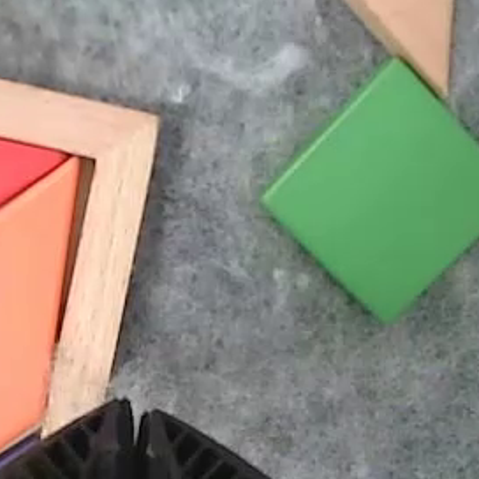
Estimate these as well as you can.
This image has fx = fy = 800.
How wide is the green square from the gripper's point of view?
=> Edge to edge, the green square spans 0.036 m.
